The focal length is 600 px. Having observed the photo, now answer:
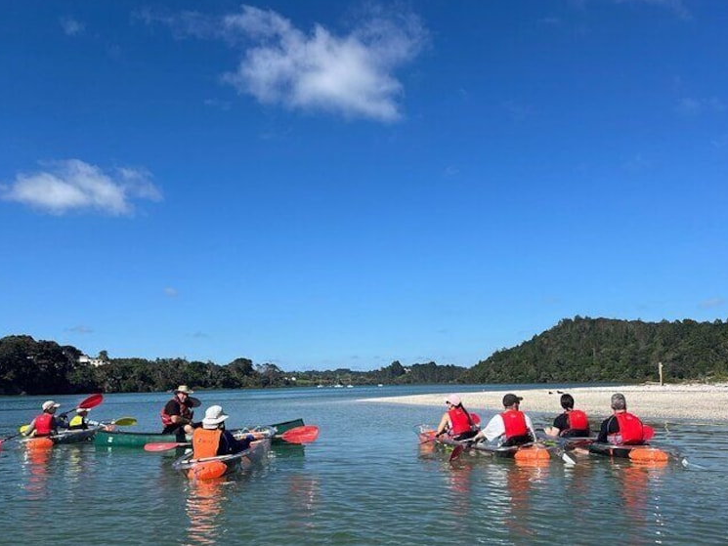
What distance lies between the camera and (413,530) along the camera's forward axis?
10.1 metres

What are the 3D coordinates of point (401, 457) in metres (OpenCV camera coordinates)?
(1.18, 5.89, 19.08)

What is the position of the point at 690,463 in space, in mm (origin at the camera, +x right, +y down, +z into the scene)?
(8611, 5039, 15911)

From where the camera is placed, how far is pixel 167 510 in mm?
12049

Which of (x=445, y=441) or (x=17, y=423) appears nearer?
(x=445, y=441)

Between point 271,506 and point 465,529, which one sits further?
point 271,506

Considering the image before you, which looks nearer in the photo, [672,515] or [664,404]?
[672,515]

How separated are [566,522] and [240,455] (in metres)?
8.90

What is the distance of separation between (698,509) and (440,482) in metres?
5.56

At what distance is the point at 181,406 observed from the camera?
67.3ft

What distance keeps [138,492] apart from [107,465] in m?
5.52

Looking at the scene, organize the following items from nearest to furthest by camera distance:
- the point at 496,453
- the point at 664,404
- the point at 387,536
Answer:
1. the point at 387,536
2. the point at 496,453
3. the point at 664,404

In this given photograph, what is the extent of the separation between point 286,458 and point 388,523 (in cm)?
938

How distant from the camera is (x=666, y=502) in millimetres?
11615

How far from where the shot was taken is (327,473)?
16.5m

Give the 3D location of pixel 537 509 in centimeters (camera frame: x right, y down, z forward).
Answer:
(323, 441, 1119)

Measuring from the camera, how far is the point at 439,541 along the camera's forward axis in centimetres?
940

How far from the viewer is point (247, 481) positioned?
15.0m

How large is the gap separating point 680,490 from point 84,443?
21.8 metres

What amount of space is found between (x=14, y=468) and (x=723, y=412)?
33.4 m

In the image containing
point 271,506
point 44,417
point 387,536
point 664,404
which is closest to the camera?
point 387,536

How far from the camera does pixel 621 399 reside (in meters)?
16.6

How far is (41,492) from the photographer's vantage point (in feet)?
47.3
